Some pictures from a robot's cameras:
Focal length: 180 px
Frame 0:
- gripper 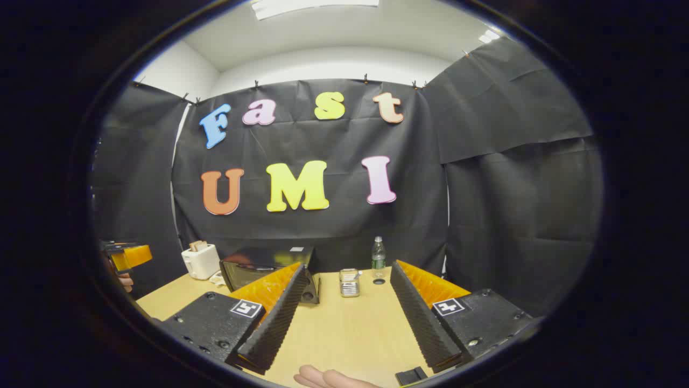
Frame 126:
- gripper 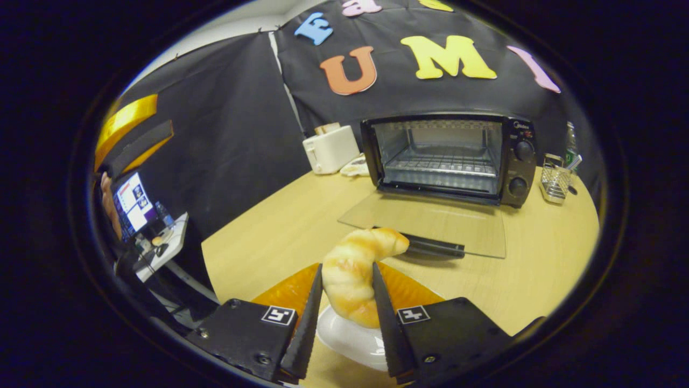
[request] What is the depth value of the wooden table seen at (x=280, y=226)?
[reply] 41.2 centimetres.
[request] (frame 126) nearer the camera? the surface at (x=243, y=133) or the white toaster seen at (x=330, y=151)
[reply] The white toaster seen at (x=330, y=151).
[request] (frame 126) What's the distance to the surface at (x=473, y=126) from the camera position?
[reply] 23.1 centimetres.
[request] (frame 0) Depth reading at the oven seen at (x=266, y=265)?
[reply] 49.0 centimetres.
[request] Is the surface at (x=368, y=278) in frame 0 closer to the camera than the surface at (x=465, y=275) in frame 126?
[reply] Nope.
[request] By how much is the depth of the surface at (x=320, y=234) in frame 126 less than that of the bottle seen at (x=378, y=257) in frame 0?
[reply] 37.1 centimetres.
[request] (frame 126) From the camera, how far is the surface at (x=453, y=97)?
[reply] 45.6 centimetres.
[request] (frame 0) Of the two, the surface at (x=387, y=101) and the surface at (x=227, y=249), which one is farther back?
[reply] The surface at (x=387, y=101).
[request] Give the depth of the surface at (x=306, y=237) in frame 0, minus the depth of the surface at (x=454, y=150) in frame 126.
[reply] 46.3 centimetres.
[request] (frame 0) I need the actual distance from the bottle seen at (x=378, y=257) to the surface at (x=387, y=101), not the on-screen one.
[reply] 111.8 centimetres.
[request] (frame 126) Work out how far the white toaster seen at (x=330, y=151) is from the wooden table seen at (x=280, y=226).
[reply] 36.3 centimetres.
